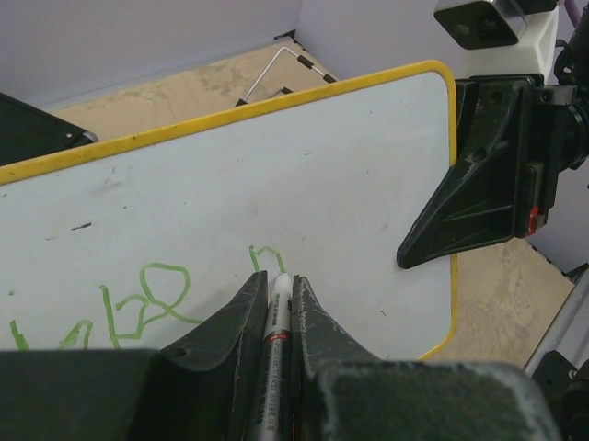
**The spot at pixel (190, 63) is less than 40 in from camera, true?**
yes

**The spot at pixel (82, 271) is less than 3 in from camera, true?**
no

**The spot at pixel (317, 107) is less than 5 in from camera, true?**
no

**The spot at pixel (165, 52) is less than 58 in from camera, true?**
yes

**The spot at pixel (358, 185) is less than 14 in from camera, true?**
yes

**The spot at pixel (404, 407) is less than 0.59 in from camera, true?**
no

